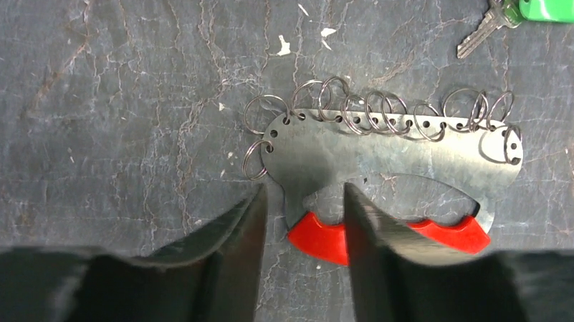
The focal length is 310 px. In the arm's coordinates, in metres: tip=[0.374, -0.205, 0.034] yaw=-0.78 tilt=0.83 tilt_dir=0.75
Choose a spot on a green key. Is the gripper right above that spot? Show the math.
Green key: pixel (555, 0)
Spot straight below the gripper: (302, 182)
Offset right in the image ≈ 0.141 m
Offset up in the image ≈ 0.100 m
Image right, in the arm's axes = (cos(yaw), sin(yaw)) = (cos(-0.78), sin(-0.78)) = (0.711, -0.703)
Image up, in the arm's axes = (-sin(yaw), cos(yaw)) = (0.703, 0.711)
Move = offset right × image right + offset up × image up = 0.141 × (0.711, -0.703) + 0.100 × (0.703, 0.711) = (0.171, -0.028) m
Goal = tip + move = (0.374, -0.205) + (0.171, -0.028) = (0.545, -0.233) m
Length of the move = √(0.171² + (-0.028)²) = 0.173 m
Lined up (within 0.02 m)? 0.173 ≥ 0.02, so no
